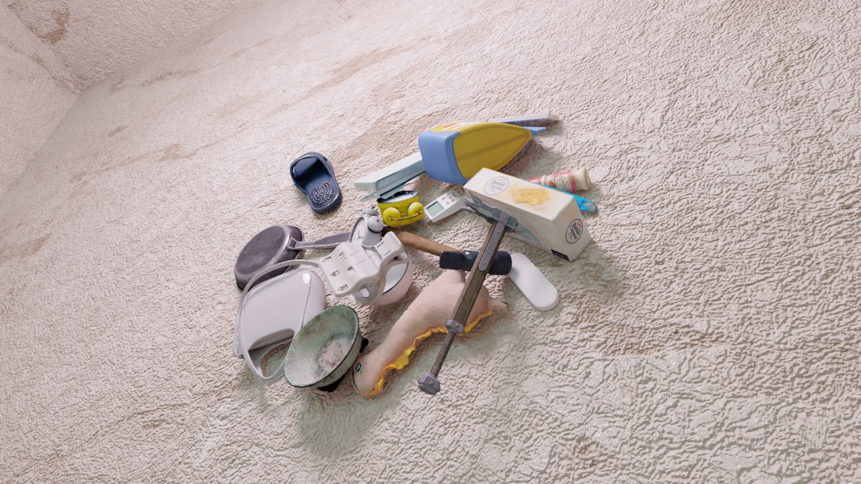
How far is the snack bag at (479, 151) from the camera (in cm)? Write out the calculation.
Edge pixels: (418, 136), (544, 128)
Real size ≈ 24.5 cm
Size in the image = sqrt((544 - 418)^2 + (136 - 128)^2) = 126 px
Focal length ≈ 620 px
Depth = focal length * real size / size in the image = 620 * 24.5 / 126 = 120.6 cm
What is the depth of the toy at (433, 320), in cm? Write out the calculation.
Edge pixels: (352, 380), (488, 291)
Real size ≈ 25.6 cm
Size in the image = sqrt((488 - 352)^2 + (380 - 291)^2) = 163 px
Depth = focal length * real size / size in the image = 620 * 25.6 / 163 = 97.4 cm
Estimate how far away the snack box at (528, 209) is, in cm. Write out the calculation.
Edge pixels: (468, 181), (591, 240)
Real size ≈ 22.7 cm
Size in the image = sqrt((591 - 468)^2 + (240 - 181)^2) = 136 px
Depth = focal length * real size / size in the image = 620 * 22.7 / 136 = 103.5 cm
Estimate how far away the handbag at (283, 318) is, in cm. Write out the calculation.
Edge pixels: (315, 263), (249, 369)
Real size ≈ 23.0 cm
Size in the image = sqrt((315 - 249)^2 + (369 - 263)^2) = 125 px
Depth = focal length * real size / size in the image = 620 * 23.0 / 125 = 114.1 cm
